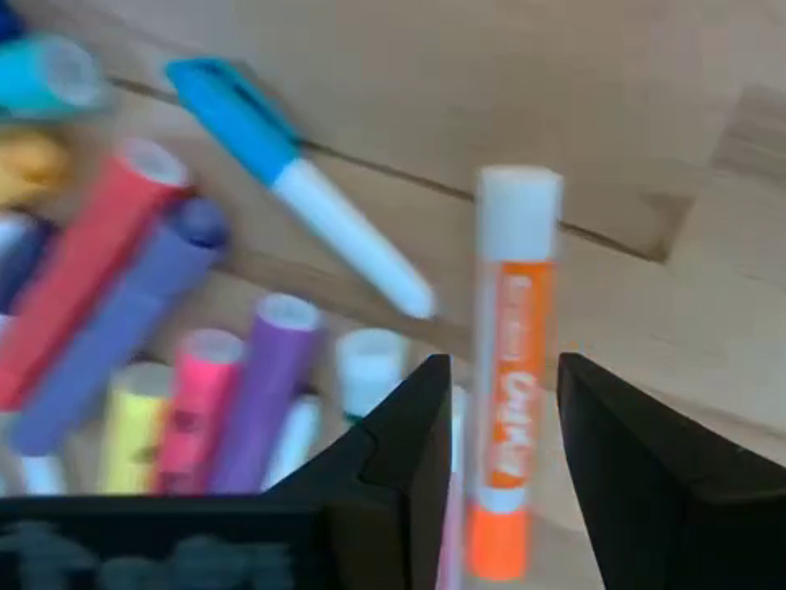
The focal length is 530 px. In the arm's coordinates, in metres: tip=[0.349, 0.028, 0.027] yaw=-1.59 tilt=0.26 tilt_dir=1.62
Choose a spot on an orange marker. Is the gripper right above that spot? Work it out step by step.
Orange marker: at (510, 385)
Spot straight below the gripper: (532, 331)
Error right in the picture ≈ -0.005 m
Error up in the picture ≈ -0.015 m
Picture right, in the arm's axes = (cos(yaw), sin(yaw)) = (cos(-1.59), sin(-1.59)) = (-0.019, -1.000)
Picture up, in the arm's axes = (-sin(yaw), cos(yaw)) = (1.000, -0.019)
Move = error right * picture right + error up * picture up = -0.005 * (-0.019, -1.000) + (-0.015) * (1.000, -0.019) = (-0.015, 0.005) m
Target = tip + move = (0.349, 0.028) + (-0.015, 0.005) = (0.334, 0.033) m
Distance to move = sqrt((-0.015)^2 + 0.005^2) = 0.016 m
Lined up (within 0.02 m)? 0.016 < 0.02, so yes
